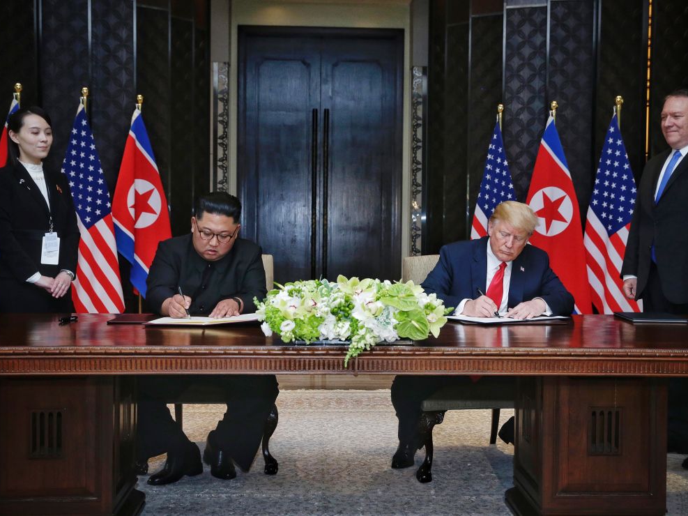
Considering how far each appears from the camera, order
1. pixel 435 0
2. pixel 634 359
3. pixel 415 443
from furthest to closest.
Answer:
pixel 435 0
pixel 415 443
pixel 634 359

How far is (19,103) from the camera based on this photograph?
14.8ft

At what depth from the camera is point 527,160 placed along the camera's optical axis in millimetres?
4911

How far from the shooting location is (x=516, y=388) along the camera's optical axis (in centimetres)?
238

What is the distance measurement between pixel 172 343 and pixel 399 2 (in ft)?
16.6

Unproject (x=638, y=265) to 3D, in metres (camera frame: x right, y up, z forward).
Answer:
(1.37, -0.03, 3.14)

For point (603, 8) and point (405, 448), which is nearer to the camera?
point (405, 448)

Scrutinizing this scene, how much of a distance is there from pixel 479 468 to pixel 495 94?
10.2 ft

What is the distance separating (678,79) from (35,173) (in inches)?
160

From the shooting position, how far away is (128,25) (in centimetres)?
475

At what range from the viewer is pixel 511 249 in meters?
2.72

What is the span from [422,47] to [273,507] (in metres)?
4.77

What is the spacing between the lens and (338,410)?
375 cm

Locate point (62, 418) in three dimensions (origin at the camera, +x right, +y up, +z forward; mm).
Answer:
(-819, -468, 1999)

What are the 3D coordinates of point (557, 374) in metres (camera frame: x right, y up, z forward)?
(0.55, -0.30, 1.77)

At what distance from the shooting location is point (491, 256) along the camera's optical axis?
2.88m

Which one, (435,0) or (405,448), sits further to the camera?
(435,0)

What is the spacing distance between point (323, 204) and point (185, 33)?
195cm

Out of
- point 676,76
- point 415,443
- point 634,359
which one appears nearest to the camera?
point 634,359

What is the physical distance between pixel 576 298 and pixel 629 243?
4.30ft

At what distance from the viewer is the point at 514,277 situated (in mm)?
2816

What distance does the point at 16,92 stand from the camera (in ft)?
14.3
